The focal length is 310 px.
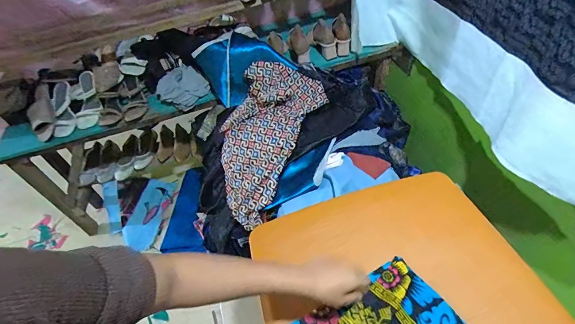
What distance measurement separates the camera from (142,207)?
1500 millimetres

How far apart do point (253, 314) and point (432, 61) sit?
3.747 ft

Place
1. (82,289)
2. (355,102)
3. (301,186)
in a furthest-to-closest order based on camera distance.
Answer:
(355,102), (301,186), (82,289)

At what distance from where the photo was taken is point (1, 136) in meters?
1.083

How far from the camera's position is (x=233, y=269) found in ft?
1.341

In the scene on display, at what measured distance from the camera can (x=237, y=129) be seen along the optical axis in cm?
104.9

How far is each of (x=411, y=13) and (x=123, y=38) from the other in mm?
1023

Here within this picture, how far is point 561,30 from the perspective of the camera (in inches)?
23.44

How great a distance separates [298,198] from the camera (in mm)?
841

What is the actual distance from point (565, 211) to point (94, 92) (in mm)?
1511

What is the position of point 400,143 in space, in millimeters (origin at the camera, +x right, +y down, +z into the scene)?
(413, -69, 1125)

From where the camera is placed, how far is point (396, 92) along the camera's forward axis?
128.6cm

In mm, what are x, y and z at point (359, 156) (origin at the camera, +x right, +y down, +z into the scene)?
(208, -17, 881)

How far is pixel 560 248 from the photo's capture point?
2.790 ft

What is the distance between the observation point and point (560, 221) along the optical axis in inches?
32.67

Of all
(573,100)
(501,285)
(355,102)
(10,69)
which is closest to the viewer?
(501,285)

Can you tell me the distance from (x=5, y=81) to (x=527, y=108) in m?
1.707

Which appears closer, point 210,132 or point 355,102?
point 355,102

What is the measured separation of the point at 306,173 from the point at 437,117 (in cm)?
70.3

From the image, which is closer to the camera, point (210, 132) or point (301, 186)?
point (301, 186)

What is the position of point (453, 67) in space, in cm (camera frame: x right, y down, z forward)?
(51.8, -29.4, 95.8)

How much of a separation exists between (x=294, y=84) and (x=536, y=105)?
664 millimetres

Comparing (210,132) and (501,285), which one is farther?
(210,132)
